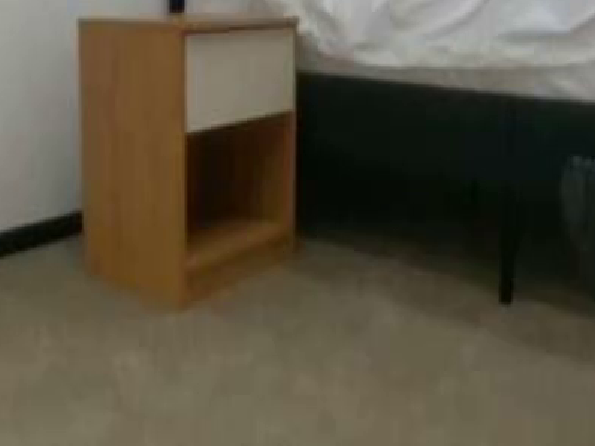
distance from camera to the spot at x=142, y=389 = 1.17 m
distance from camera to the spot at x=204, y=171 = 1.84 m
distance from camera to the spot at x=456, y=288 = 1.65 m
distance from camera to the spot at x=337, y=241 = 1.91 m
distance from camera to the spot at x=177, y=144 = 1.40 m
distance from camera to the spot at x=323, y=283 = 1.65 m
